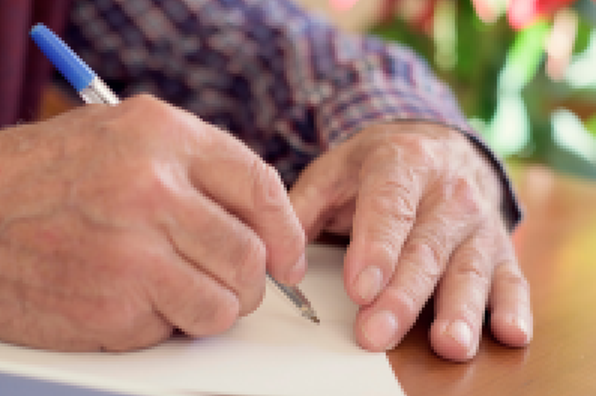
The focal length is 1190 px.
Find the distance between the white paper at x=233, y=353 and the camera.

0.356 meters

Depth estimate for the blue pen at x=105, y=95, please.

0.395 meters

what depth is the surface at x=197, y=317 at

0.354 meters

From this vantage point, how far off is the surface at x=473, y=206?

0.449 meters

How far into the scene is the surface at x=44, y=219, counting from the camera?

0.347 meters

Say the depth of the surface at x=132, y=212.

0.344 meters

what is distance between the white paper at x=233, y=353 and the blue pen at x=105, y=95

0.099 meters

If I drew a straight line from the surface at x=473, y=206 to the surface at x=44, y=219, how long would it be?

0.178 meters

